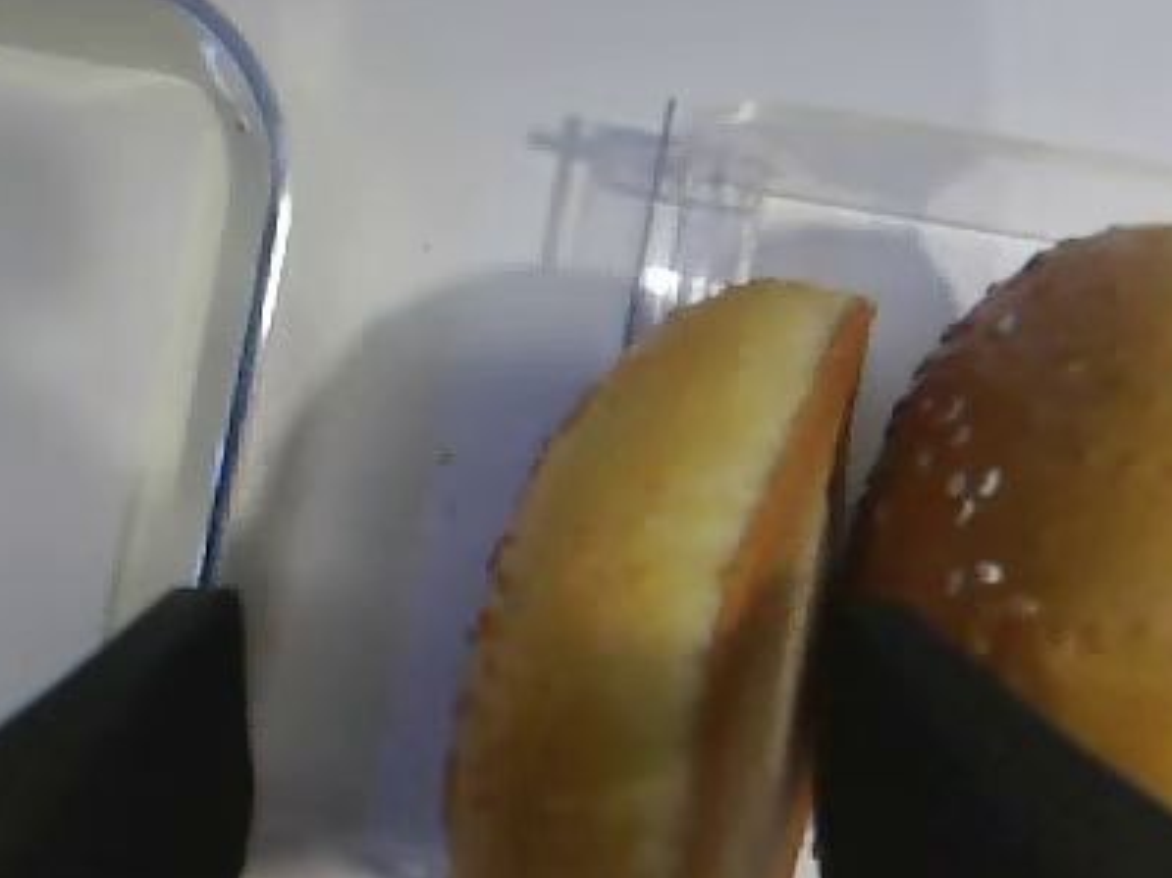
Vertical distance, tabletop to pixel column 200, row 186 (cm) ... 0.0
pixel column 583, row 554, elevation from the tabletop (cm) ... 9.1
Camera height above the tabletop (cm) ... 21.4
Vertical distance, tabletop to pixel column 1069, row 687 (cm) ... 9.4
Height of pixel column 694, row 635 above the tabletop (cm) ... 9.6
